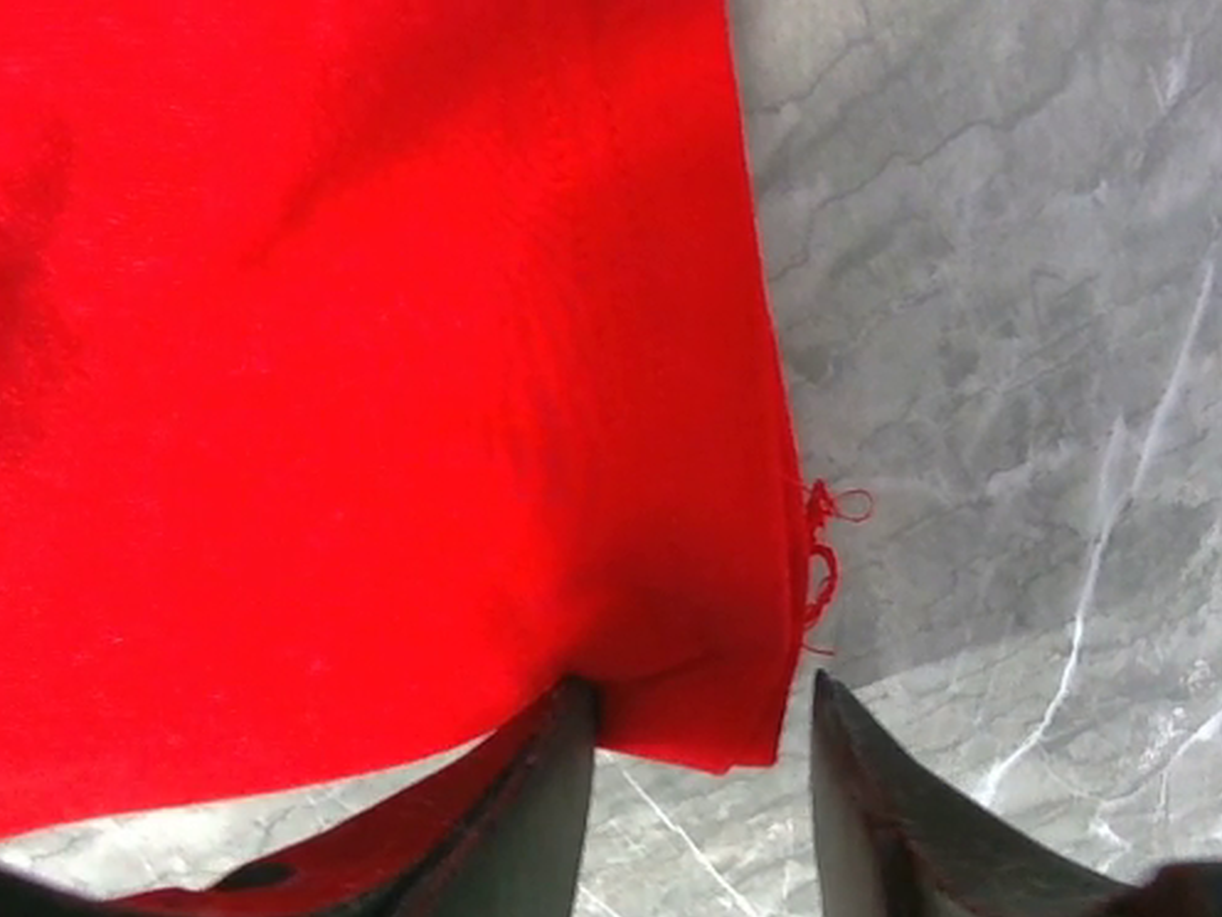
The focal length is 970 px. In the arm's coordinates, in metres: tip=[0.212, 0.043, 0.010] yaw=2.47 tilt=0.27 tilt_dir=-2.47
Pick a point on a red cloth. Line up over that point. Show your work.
Red cloth: pixel (356, 400)
Spot straight below the gripper: (698, 701)
Error right in the image: about -0.041 m
Error up in the image: about 0.052 m
Image right, in the arm's axes = (cos(yaw), sin(yaw)) = (cos(2.47), sin(2.47)) = (-0.783, 0.622)
Image up, in the arm's axes = (-sin(yaw), cos(yaw)) = (-0.622, -0.783)
Move = error right * image right + error up * image up = -0.041 * (-0.783, 0.622) + 0.052 * (-0.622, -0.783) = (0.000, -0.066) m
New position = tip + move = (0.212, 0.043) + (0.000, -0.066) = (0.212, -0.023) m
Distance to move = sqrt(0.000^2 + (-0.066)^2) = 0.066 m
Already lined up (within 0.02 m)? 0.066 >= 0.02, so no
